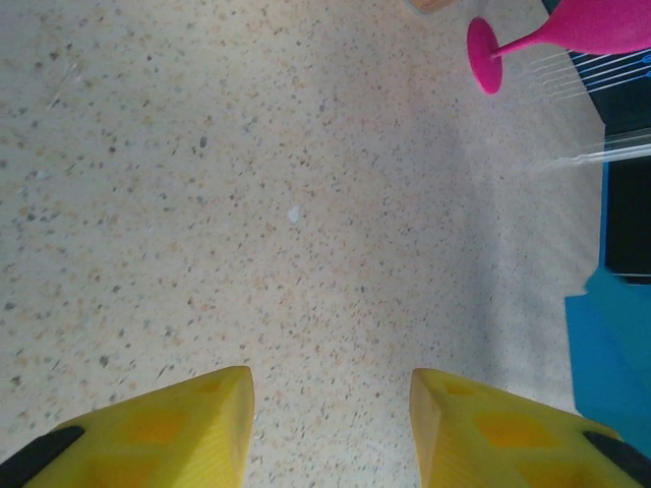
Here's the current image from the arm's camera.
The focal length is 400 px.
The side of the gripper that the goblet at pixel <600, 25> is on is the right.
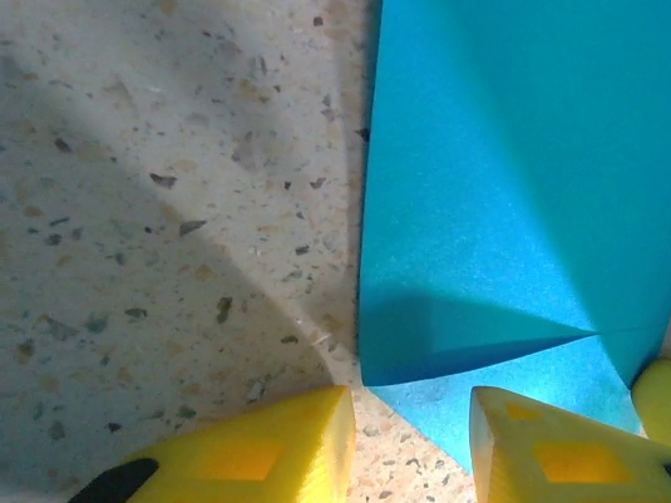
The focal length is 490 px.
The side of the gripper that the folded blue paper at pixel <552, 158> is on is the right.
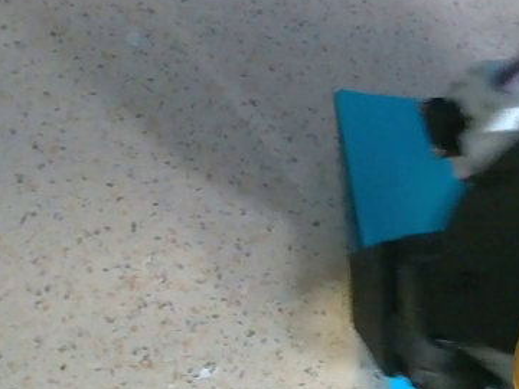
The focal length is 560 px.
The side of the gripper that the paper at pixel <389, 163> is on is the right.
